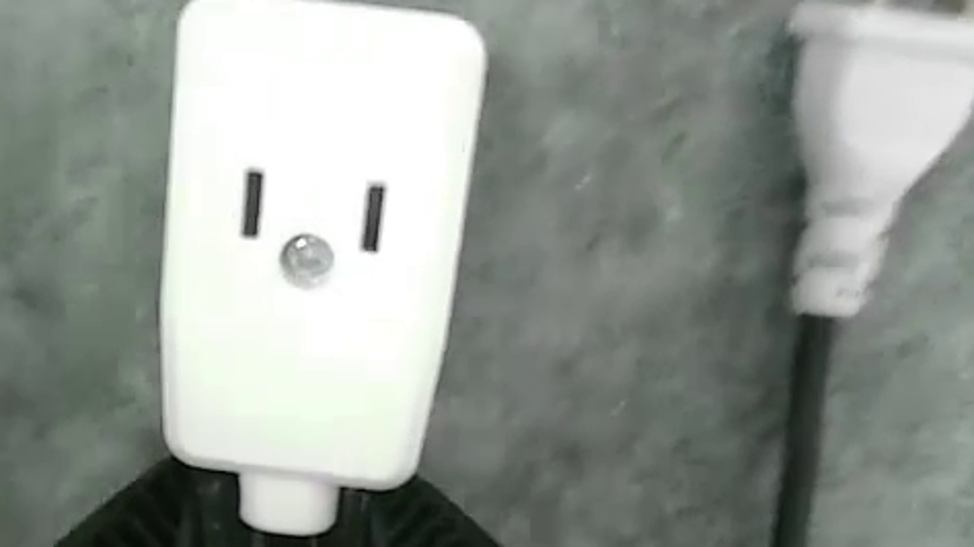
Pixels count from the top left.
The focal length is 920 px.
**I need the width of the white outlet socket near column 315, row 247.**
3.1 cm

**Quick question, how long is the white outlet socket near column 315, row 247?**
6.0 cm

